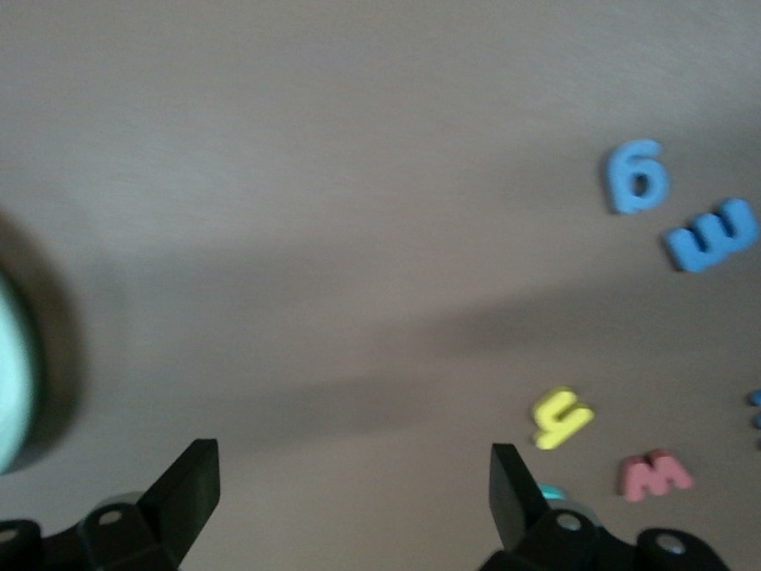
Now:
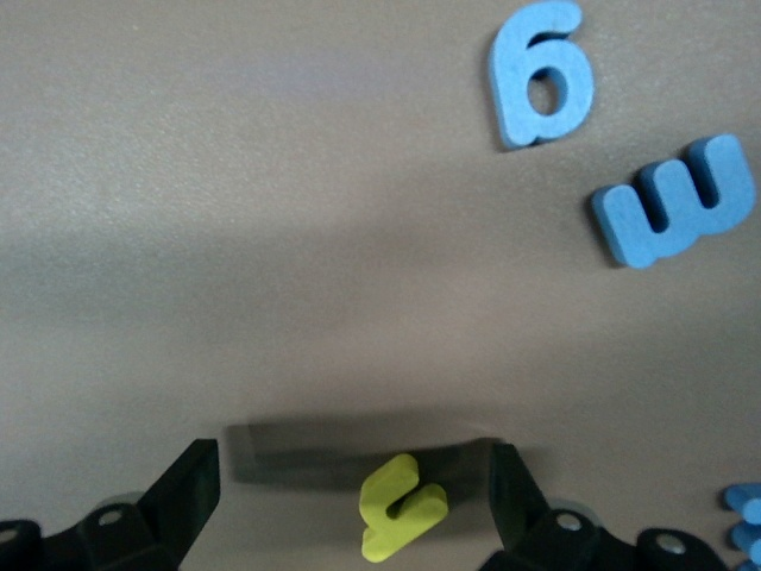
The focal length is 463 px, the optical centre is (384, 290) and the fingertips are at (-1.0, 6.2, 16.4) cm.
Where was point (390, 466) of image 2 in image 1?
[554, 393]
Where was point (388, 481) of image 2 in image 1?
[555, 400]
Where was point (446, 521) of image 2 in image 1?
[595, 420]
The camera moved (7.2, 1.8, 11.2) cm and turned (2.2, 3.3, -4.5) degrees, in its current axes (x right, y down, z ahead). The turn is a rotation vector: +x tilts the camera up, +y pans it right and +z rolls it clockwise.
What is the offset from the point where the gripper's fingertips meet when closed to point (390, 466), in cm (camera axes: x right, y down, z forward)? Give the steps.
In image 1: (554, 393)
Lens distortion: small
Without the rotation = (554, 393) rotated by (-2.2, -3.3, 4.5) degrees = (517, 422)
Parallax in x = 517 - 390 = 127 px
Pixels from centre = 517 - 384 = 133 px
Depth = (focal length * move right - pixels from centre * move ahead) / parallax = (463 * 7.2 - 133 * 11.2) / 127 = (3333.6 - 1489.6) / 127 = 1844 / 127 = 14.5 cm
Right of the camera = (x - centre x) * depth / focal length = (390 - 384) * 14.5 / 463 = 0.2 cm
Down from the camera = (y - centre y) * depth / focal length = (466 - 290) * 14.5 / 463 = 5.5 cm
Offset = (right, down, depth) - fingertips = (0.2, 5.5, 14.5) - (-1.0, 6.2, 16.4) = (1.2, -0.7, -1.9) cm
Is that point where the fingertips would close? yes
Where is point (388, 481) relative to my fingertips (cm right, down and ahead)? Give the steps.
In image 1: (555, 400)
Lens distortion: small
Without the rotation = (555, 400) rotated by (-2.2, -3.3, 4.5) degrees = (517, 429)
Parallax in x = 517 - 388 = 129 px
Pixels from centre = 517 - 384 = 133 px
Depth = (focal length * move right - pixels from centre * move ahead) / parallax = (463 * 7.2 - 133 * 11.2) / 129 = (3333.6 - 1489.6) / 129 = 1844 / 129 = 14.3 cm
Right of the camera = (x - centre x) * depth / focal length = (388 - 384) * 14.3 / 463 = 0.1 cm
Down from the camera = (y - centre y) * depth / focal length = (481 - 290) * 14.3 / 463 = 5.9 cm
Offset = (right, down, depth) - fingertips = (0.1, 5.9, 14.3) - (-1.0, 6.2, 16.4) = (1.1, -0.3, -2.1) cm
Is that point where the fingertips would close? yes
